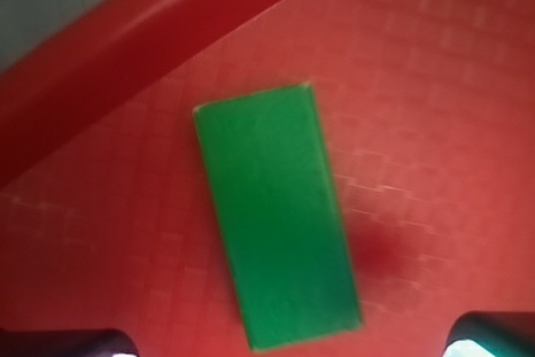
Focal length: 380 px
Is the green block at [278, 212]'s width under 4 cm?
yes
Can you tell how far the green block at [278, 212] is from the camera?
Estimated at 9 cm.
